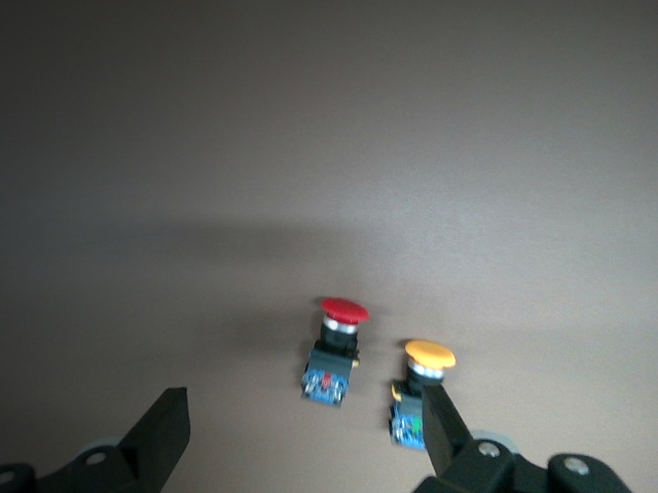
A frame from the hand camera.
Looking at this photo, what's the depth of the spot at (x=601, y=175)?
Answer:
Somewhere near 314mm.
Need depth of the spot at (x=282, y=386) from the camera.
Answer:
I'd say 334mm.
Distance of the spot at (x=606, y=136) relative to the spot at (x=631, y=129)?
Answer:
~20mm
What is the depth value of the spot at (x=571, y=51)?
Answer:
310mm.
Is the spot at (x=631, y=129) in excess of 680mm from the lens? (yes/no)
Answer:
No
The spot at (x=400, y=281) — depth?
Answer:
Its depth is about 325mm.
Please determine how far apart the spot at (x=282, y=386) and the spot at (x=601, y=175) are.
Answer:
roughly 311mm
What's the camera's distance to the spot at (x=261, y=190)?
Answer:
About 326mm.
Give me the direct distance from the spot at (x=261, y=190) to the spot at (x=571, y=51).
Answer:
Around 269mm, point to point.
